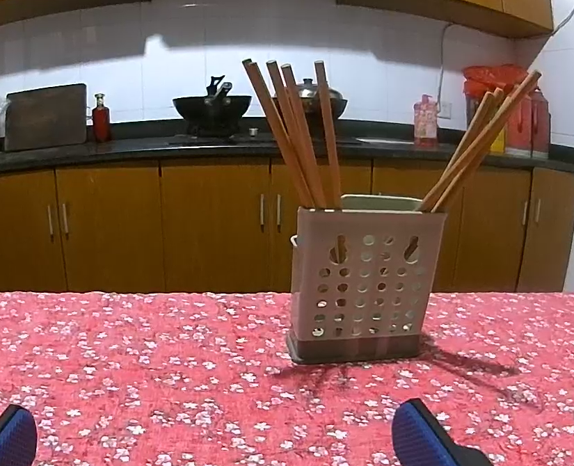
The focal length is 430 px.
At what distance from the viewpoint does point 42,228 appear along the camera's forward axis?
4.490 feet

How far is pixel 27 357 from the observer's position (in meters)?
0.34

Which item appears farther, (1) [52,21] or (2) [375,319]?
(1) [52,21]

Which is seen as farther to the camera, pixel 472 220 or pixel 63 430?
pixel 472 220

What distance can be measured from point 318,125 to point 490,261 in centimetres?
94.6

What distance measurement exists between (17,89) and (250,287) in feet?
4.91

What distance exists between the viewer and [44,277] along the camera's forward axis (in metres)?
1.41

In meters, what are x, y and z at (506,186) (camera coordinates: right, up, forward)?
(0.955, 0.222, 1.685)

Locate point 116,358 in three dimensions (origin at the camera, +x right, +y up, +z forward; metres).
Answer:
(-0.157, -0.116, 0.365)

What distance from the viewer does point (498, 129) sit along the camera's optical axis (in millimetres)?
307

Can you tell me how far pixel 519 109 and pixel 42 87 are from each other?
2253 millimetres

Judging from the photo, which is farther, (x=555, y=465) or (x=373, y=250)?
(x=373, y=250)

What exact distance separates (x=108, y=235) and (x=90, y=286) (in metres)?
0.21

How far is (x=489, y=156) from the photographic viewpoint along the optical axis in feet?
5.37

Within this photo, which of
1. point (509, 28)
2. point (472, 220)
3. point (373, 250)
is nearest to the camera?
point (373, 250)

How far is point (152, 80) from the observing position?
1854 mm

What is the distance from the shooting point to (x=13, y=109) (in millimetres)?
1685

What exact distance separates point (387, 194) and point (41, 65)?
1.68 metres

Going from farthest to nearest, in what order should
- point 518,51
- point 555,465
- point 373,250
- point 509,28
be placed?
point 518,51 > point 509,28 > point 373,250 > point 555,465

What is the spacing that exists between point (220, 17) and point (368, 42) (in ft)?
2.39

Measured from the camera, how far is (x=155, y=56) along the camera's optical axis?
1.83 meters

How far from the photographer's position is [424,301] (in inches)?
15.36

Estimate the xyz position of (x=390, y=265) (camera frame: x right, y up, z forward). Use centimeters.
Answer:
(9.1, -2.7, 36.9)
